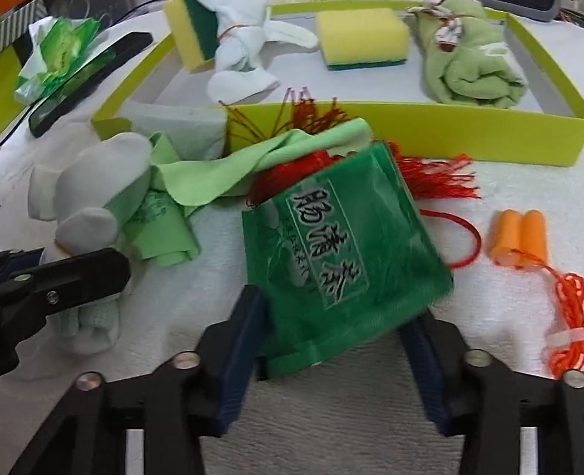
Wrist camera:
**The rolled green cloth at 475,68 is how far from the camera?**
About 13.8 centimeters from the camera.

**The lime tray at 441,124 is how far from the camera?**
About 13.2 centimeters from the camera.

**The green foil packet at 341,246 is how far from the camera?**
About 10.5 centimeters from the camera.

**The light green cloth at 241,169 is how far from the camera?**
About 13.2 centimeters from the camera.

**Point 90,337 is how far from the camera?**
About 12.6 centimeters from the camera.

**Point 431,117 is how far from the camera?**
About 13.1 centimeters from the camera.

